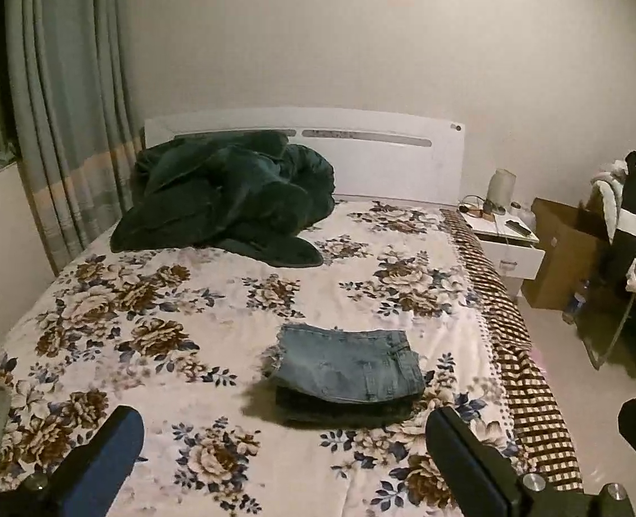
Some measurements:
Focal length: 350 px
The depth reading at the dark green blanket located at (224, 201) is 4.3 ft.
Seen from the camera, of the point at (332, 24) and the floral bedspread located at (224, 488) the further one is the point at (332, 24).
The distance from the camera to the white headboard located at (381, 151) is 6.3 ft.
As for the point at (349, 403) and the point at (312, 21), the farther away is the point at (312, 21).
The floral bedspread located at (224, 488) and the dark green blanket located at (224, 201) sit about 3.4 ft from each other.
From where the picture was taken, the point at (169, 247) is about 4.5 ft away.
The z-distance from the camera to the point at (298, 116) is 6.2 ft.
